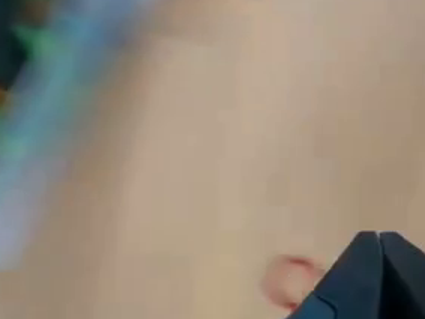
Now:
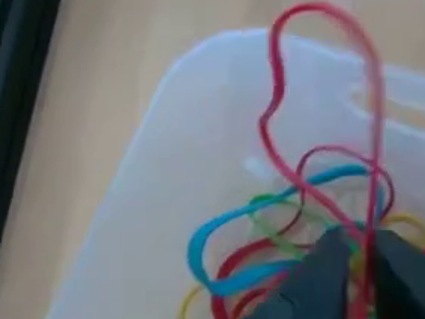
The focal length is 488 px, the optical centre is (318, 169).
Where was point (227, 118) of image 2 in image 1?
out of view
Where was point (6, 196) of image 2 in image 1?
out of view
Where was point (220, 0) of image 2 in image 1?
out of view
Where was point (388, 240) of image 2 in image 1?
on the gripper
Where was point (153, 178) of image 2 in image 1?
out of view
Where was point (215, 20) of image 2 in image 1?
out of view
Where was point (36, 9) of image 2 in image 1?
out of view
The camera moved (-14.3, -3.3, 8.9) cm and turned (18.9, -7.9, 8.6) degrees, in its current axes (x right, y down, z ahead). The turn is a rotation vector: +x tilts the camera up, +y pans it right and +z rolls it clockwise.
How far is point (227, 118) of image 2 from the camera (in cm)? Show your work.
In image 1: out of view, so can't triangulate
Estimated depth ≈ 20.4 cm
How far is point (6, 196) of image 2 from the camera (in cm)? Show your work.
In image 1: out of view, so can't triangulate
Estimated depth ≈ 21.3 cm
